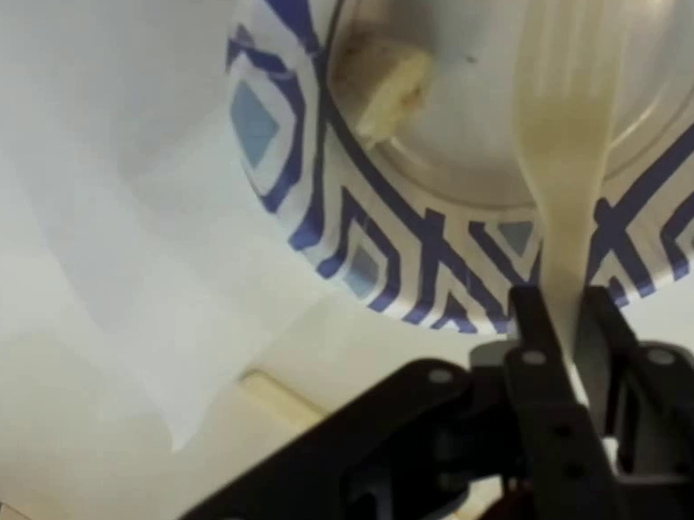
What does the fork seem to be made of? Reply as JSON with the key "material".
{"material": "plastic"}
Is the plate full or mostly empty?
Mostly empty
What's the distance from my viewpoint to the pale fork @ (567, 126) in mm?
161mm
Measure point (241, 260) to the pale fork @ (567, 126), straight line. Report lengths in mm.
100mm
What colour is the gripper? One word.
Black
